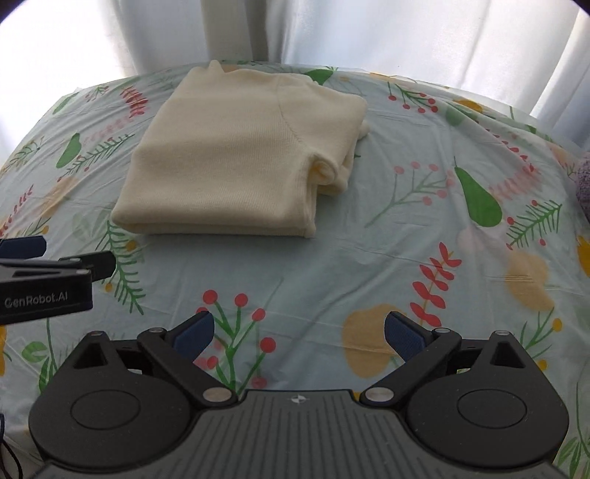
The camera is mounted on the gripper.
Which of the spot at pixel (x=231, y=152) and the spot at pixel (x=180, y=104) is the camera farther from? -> spot at pixel (x=180, y=104)
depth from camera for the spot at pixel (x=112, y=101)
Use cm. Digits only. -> 37.4
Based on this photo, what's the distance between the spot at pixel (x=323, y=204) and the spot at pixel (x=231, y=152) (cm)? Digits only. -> 9.8
